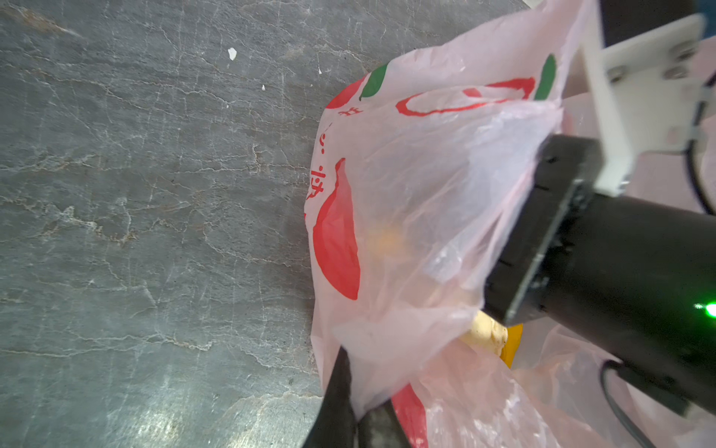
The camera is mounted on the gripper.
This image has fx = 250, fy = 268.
Of the two, the surface at (205,311) and the surface at (314,67), which one is farther back?
the surface at (314,67)
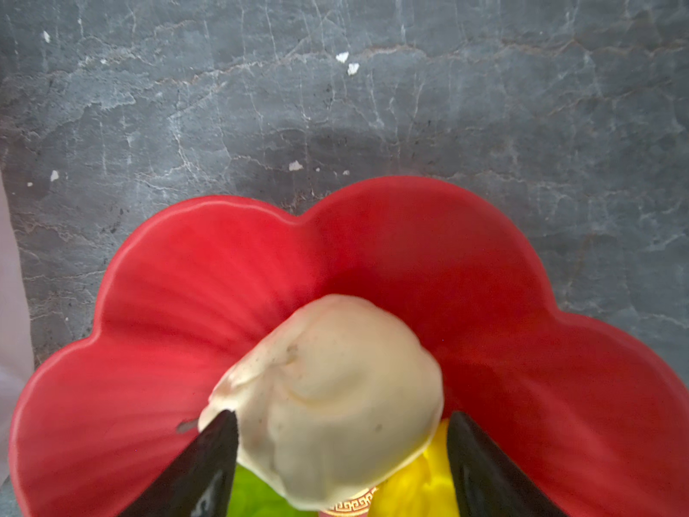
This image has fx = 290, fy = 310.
Of the two, the surface at (209,170) and the surface at (343,333), which one is farther back?
the surface at (209,170)
